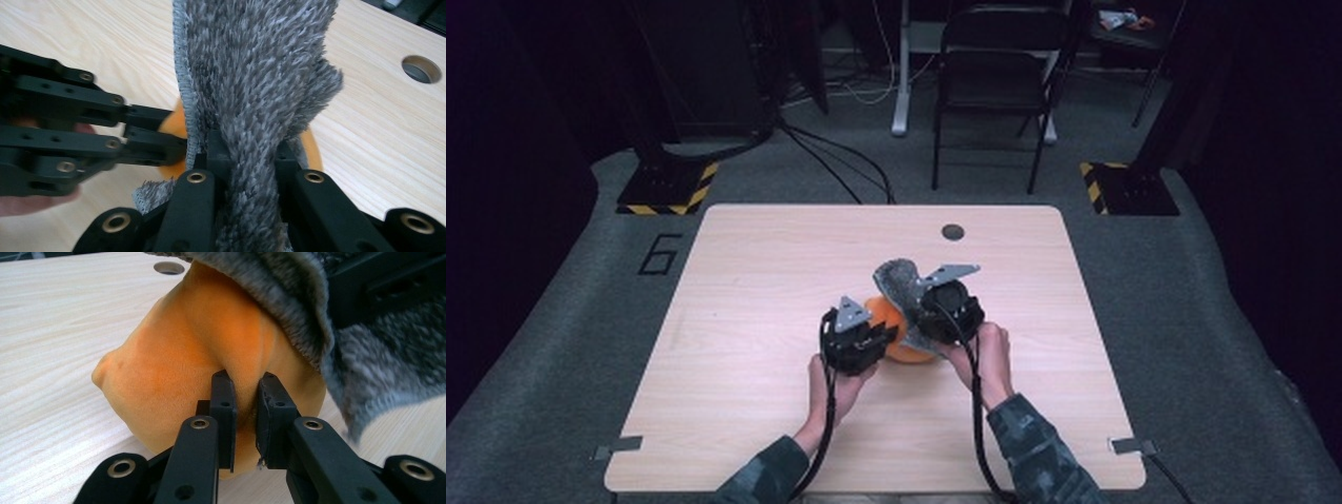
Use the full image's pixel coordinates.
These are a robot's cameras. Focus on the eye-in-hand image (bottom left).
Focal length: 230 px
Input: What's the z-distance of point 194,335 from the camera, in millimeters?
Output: approximately 110 mm
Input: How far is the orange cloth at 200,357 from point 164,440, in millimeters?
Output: approximately 43 mm
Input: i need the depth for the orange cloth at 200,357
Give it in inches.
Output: approximately 4.0 in
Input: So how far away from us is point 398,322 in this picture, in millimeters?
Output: approximately 85 mm
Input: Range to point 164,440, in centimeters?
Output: approximately 10.9 cm
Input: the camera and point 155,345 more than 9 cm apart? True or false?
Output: true
